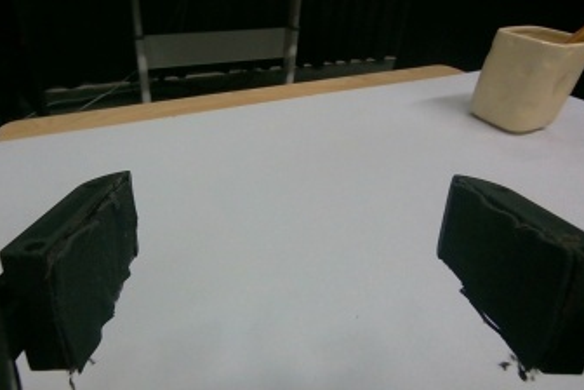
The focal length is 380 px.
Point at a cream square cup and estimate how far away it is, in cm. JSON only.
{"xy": [534, 63], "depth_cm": 42.5}
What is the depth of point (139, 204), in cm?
31.9
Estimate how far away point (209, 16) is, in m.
2.046
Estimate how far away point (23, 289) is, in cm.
6.4
